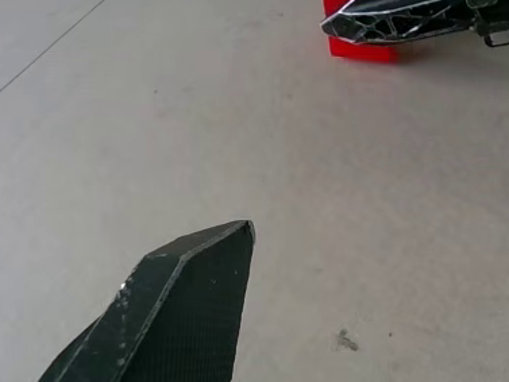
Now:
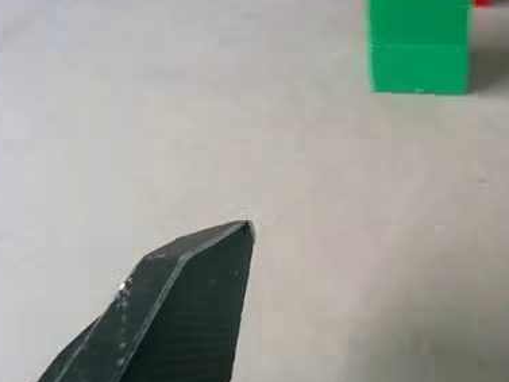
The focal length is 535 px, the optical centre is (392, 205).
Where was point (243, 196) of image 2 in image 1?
hidden
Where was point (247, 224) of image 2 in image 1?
on the gripper
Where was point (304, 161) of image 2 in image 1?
hidden
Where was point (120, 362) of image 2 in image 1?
on the gripper
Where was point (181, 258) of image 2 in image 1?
on the gripper
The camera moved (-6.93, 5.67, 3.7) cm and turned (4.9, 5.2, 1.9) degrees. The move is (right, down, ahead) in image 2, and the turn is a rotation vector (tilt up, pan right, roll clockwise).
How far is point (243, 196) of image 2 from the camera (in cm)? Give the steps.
Same point in image 1: hidden, so can't triangulate
Depth by eye: about 14.5 cm
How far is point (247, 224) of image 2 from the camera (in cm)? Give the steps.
Same point in image 1: it moves with the camera, so can't triangulate
Depth by eye: about 10.0 cm
